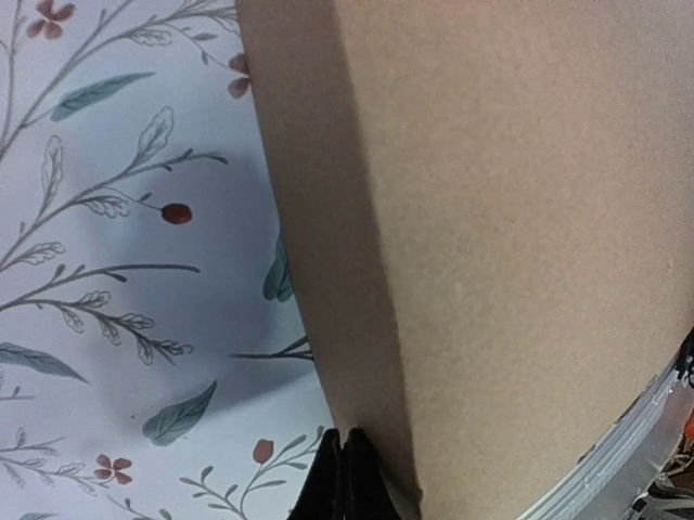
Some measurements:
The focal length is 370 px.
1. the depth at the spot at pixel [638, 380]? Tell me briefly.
Approximately 9.7 centimetres.
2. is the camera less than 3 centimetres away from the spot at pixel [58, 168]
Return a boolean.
false
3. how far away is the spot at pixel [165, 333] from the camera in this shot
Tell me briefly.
Approximately 9.5 centimetres.
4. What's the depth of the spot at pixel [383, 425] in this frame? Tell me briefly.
Roughly 6.9 centimetres.
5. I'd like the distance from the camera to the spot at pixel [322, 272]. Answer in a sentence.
It's about 7.7 centimetres away.
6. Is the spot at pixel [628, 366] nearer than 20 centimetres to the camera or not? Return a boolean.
true
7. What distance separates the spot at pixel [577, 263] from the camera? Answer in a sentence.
I'd estimate 6.5 centimetres.
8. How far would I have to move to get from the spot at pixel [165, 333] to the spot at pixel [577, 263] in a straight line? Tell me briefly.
~10.4 centimetres
